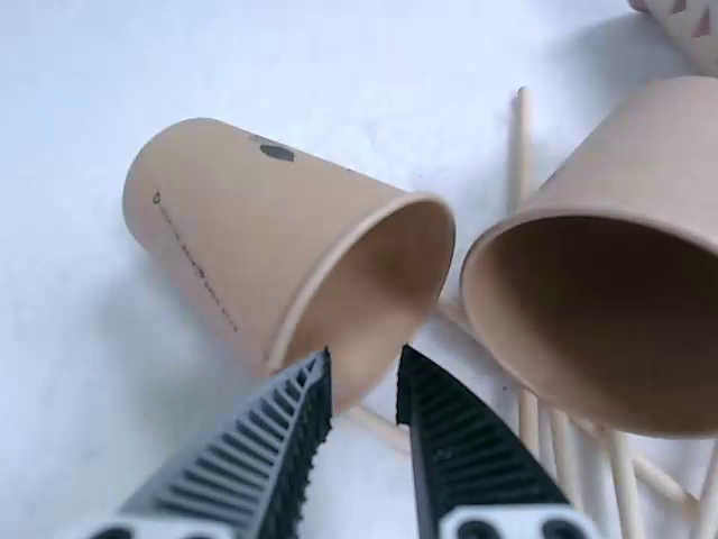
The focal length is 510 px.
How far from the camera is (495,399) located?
15.3cm

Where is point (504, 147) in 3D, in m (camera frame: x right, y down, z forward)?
(0.058, -0.043, 0.189)

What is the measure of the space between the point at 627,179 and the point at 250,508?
0.299ft

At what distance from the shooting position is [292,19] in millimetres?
228

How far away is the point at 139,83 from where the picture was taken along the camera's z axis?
0.219 m

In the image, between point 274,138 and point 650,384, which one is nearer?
point 650,384

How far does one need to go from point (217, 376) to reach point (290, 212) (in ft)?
0.255

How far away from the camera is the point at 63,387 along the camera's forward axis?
168mm

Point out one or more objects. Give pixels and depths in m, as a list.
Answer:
- toppled paper cup (258, 237): 0.112 m

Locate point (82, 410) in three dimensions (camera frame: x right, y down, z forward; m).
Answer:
(-0.086, 0.047, 0.165)

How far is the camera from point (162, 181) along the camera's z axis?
0.452 ft

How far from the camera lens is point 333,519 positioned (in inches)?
5.74

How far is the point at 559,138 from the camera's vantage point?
0.613 ft

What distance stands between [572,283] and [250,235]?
0.312ft

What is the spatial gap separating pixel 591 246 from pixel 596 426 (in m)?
0.052

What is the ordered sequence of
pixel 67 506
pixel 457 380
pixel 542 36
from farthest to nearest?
pixel 542 36, pixel 67 506, pixel 457 380

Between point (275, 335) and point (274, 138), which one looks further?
point (274, 138)

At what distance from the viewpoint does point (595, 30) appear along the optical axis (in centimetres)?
20.7
